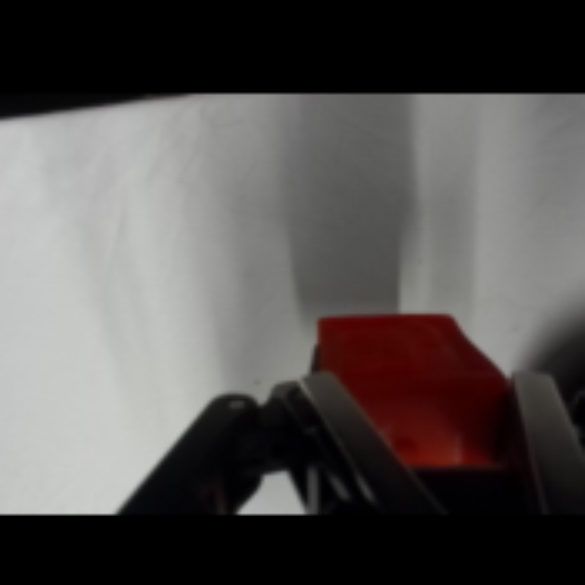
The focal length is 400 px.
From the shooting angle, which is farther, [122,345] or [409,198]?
[122,345]

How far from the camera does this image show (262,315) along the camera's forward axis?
241 millimetres

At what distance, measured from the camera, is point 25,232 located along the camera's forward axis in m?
0.239

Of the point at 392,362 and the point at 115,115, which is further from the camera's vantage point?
the point at 115,115

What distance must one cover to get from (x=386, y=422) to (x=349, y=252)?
13.0cm

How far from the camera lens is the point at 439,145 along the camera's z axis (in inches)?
8.48

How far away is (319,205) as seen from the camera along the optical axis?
0.741 feet

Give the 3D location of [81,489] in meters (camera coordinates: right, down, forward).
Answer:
(-0.143, 0.134, 0.275)

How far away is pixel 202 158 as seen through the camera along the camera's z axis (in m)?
0.224

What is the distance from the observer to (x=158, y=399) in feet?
0.843

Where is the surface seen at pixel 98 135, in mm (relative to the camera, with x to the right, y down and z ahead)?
(-104, -84, 225)

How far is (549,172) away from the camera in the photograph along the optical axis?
0.704ft

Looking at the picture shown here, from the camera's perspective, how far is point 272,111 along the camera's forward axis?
21.7cm

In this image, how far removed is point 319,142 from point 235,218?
0.061 meters

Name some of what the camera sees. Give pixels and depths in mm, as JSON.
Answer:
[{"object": "red cube", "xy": [406, 386], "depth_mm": 115}]

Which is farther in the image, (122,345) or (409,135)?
(122,345)

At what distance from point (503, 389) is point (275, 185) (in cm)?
15.8

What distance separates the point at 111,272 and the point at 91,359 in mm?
58
